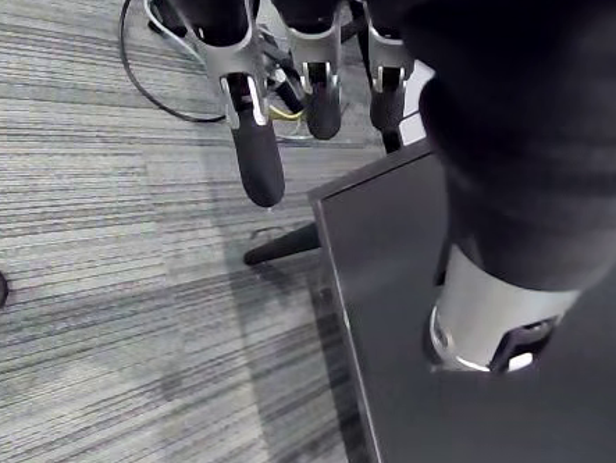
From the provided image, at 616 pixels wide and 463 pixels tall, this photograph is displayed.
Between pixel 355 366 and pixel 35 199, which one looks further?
pixel 35 199

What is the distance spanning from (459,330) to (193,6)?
3.26 inches

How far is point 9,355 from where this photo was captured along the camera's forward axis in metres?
0.51

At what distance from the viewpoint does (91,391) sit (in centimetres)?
54.0

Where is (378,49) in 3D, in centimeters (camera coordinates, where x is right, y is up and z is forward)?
(2.3, 6.0, 13.2)

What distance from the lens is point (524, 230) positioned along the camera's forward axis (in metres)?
0.06

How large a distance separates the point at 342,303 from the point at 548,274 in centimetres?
42.5

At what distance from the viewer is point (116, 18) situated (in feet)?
2.10

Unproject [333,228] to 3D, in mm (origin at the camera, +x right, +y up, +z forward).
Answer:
(29, 4, 474)

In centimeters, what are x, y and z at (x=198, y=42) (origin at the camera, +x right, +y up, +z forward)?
(-2.6, 4.6, 10.5)

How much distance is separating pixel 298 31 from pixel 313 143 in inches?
27.51

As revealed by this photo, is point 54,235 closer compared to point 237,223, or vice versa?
point 54,235

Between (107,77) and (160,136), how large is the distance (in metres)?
0.10

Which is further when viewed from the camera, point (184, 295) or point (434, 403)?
point (184, 295)

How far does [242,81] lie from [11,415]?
1.734ft

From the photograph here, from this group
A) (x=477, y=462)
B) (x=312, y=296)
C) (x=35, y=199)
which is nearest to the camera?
(x=477, y=462)

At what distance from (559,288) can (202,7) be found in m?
0.08

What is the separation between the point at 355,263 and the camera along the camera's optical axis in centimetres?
45.3

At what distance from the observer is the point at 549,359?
0.30 metres

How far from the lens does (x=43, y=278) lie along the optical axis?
1.759 feet

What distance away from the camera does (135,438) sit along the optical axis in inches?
21.83

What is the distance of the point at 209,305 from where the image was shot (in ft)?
2.10

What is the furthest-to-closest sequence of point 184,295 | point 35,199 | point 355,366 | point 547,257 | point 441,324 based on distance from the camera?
point 184,295, point 35,199, point 355,366, point 441,324, point 547,257
